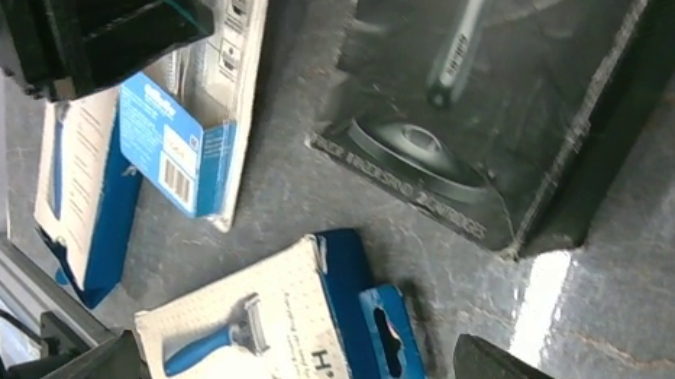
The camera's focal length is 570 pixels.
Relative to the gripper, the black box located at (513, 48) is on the right.
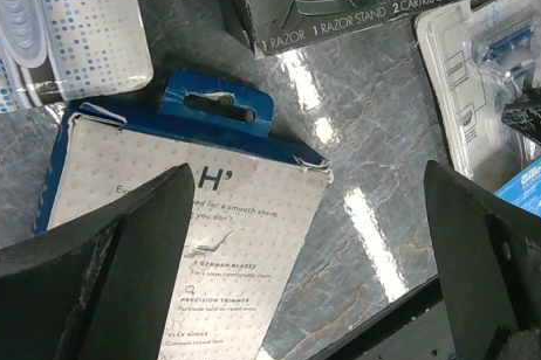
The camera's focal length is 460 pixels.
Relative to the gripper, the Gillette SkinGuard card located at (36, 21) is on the left.
